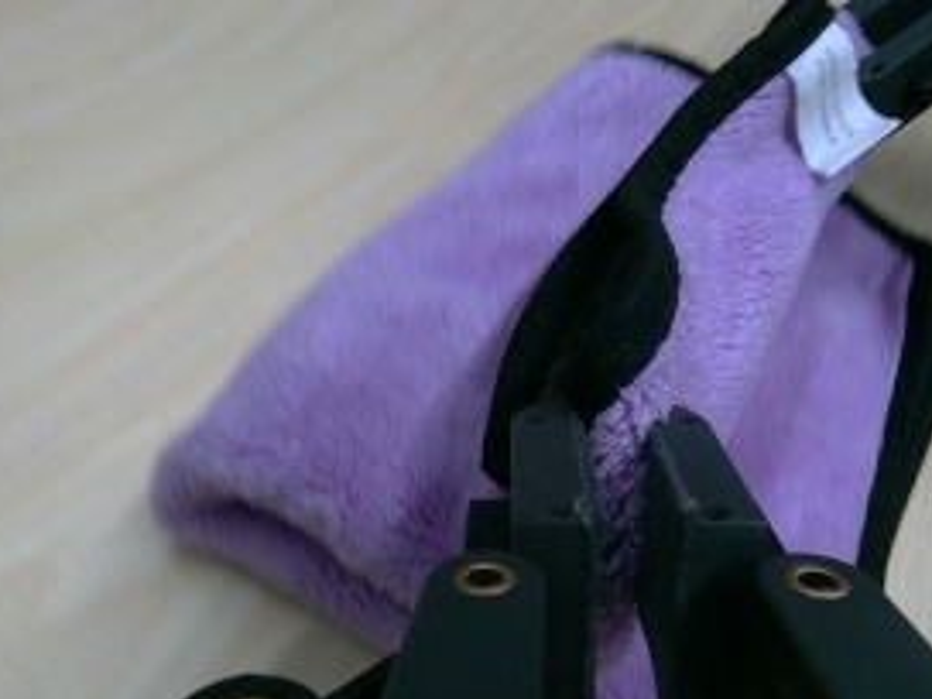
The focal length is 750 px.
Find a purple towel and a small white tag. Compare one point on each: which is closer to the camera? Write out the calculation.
Purple towel: pixel (316, 481), depth ≈ 14.6 cm
Small white tag: pixel (844, 128), depth ≈ 18.1 cm
Compare the depths: 14.6 < 18.1
Closer: purple towel
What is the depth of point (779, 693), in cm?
6.5
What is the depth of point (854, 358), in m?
0.228
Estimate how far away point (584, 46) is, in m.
0.305
